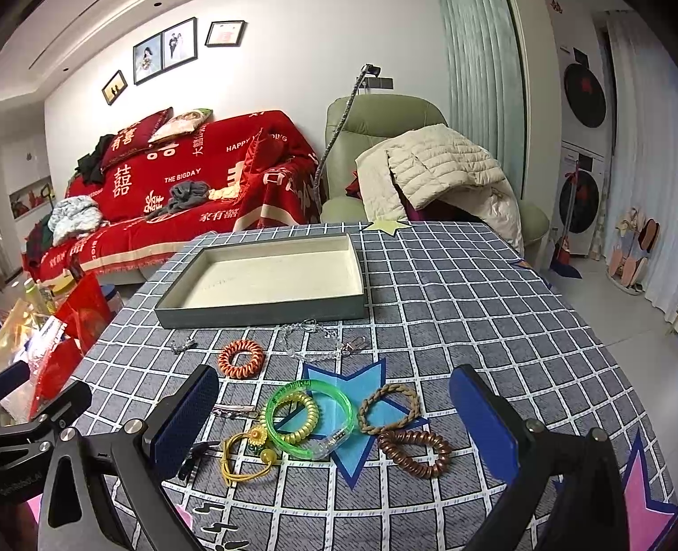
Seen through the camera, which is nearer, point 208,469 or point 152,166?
point 208,469

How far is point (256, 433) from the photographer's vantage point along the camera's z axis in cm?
19.4

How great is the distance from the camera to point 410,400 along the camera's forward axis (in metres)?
0.23

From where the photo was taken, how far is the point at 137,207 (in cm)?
161.3

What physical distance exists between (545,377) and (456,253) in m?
0.31

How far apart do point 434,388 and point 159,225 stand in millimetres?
1486

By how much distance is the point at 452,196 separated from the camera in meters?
0.81

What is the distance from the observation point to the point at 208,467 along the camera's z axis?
169mm

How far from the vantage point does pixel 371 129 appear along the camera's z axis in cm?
133.9

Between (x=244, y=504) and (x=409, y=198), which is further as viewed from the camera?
(x=409, y=198)

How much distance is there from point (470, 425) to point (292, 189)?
1.11 metres

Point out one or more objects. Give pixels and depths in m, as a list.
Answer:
- empty tray (260, 313): 0.325 m
- jewelry (311, 420): 0.211 m

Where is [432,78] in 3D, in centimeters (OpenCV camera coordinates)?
(68.8, -145.7, 154.7)

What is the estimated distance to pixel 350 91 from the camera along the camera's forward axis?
1.62 m

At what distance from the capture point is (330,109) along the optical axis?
131.8cm

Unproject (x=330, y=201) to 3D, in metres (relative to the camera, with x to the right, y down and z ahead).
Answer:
(-0.032, -0.285, 1.035)

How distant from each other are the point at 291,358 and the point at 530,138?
1.51m

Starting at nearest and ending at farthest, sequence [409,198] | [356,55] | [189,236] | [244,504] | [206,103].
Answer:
[244,504], [409,198], [189,236], [356,55], [206,103]
